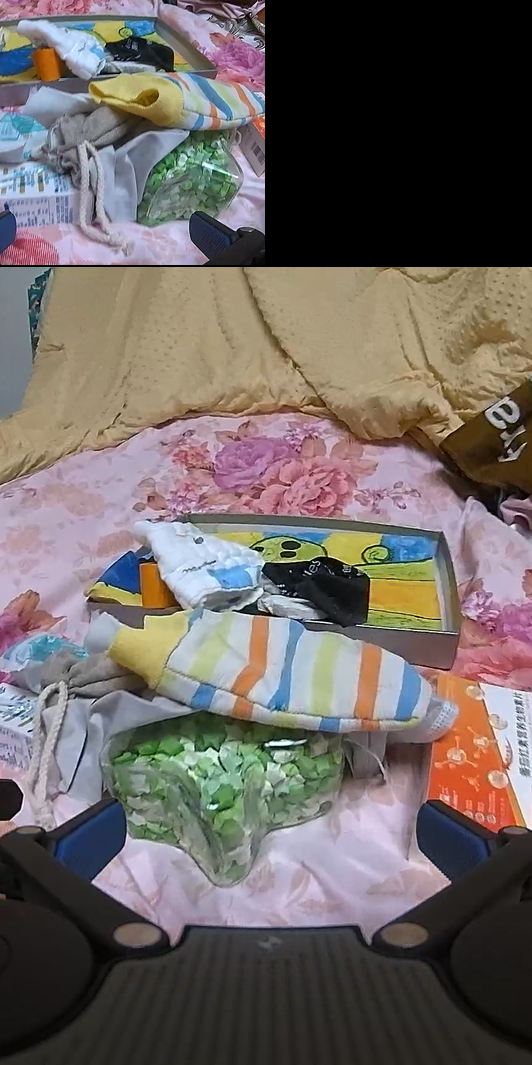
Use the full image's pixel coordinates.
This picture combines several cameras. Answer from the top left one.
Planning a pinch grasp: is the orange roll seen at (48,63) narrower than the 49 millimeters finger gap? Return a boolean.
true
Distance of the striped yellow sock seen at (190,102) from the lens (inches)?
Roughly 8.3 inches from the viewpoint.
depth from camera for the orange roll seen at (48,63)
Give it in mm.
It's 304 millimeters away.
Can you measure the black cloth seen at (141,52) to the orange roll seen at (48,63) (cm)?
Roughly 13.0 centimeters in a straight line.
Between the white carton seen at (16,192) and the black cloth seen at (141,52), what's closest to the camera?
The white carton is closest.
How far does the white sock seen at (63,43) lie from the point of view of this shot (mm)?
Roughly 296 millimeters from the viewpoint.
